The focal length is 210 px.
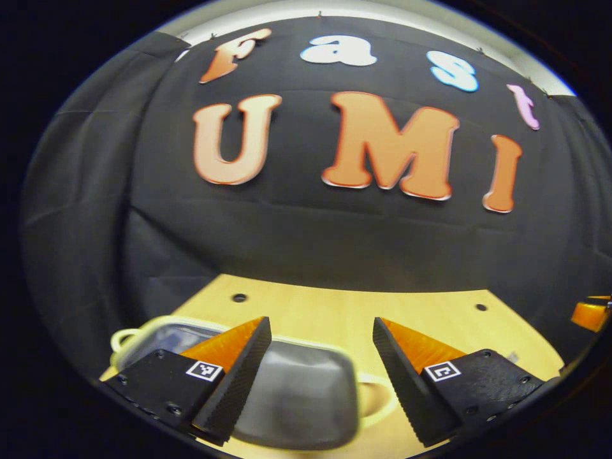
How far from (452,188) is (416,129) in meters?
0.23

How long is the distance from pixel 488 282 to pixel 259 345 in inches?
38.59

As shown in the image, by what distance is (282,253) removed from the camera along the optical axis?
68.0cm

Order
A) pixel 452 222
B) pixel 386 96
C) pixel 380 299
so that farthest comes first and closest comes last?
1. pixel 380 299
2. pixel 452 222
3. pixel 386 96

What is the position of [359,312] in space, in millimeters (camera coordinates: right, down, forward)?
(164, 297, 580)

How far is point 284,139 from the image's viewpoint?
0.52m

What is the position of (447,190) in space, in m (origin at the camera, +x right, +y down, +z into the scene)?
(0.429, -0.140, 0.502)

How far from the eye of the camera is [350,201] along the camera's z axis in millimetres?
573

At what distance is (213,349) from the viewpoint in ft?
0.30

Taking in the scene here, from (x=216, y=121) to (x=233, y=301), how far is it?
676 mm

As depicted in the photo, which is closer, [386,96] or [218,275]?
[386,96]

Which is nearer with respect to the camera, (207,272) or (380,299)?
(380,299)

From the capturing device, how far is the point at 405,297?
2.131ft

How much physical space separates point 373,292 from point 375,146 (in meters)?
0.57

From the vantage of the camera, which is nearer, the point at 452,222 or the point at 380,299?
the point at 452,222

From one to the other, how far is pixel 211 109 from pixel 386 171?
624 millimetres

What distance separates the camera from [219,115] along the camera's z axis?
534mm

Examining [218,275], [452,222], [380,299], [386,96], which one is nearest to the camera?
[386,96]

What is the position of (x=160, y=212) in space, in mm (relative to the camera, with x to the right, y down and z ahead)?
(-583, -79, 664)

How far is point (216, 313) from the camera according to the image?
52.7 cm

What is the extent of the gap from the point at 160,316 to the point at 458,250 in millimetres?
1293

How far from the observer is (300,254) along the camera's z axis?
67.2 centimetres

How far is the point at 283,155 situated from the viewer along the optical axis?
1.779 feet
